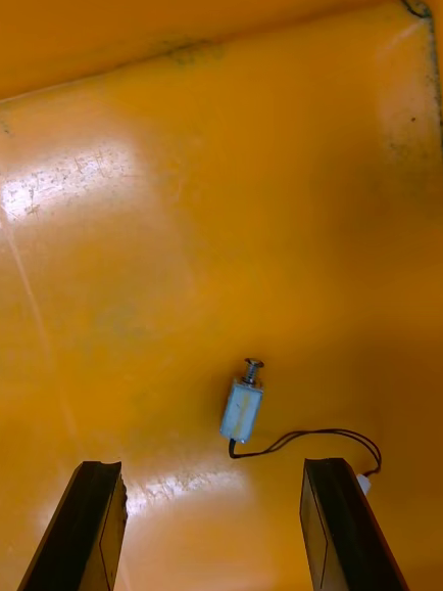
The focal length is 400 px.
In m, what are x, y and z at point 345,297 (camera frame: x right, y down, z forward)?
(0.045, 0.000, 0.145)

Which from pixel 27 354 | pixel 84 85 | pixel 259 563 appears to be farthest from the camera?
pixel 259 563

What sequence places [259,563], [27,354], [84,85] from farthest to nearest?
[259,563] → [27,354] → [84,85]

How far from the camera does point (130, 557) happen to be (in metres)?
0.169

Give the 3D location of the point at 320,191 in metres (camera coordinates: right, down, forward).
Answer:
(0.034, -0.036, 0.137)

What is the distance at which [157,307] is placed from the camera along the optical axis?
0.145 metres

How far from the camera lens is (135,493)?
16.2 centimetres

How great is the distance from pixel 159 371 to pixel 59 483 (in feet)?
0.209

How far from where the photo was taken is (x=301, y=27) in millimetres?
125

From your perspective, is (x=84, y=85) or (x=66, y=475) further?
(x=66, y=475)

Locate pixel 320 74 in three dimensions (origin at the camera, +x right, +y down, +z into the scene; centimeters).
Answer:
(3.2, -7.2, 12.9)

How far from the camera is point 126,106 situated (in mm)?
130

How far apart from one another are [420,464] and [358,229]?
9.8cm

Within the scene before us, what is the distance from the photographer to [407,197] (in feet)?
0.452

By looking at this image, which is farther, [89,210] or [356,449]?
[356,449]

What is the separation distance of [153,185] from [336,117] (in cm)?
6.5

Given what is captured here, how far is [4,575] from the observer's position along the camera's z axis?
0.171m

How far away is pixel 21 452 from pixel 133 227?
0.328 ft

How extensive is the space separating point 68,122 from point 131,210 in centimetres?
3.5

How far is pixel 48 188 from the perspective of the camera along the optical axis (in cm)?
13.6

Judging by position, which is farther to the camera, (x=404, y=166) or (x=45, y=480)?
(x=45, y=480)

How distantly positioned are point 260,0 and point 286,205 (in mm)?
62

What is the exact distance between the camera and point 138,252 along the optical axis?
0.463ft
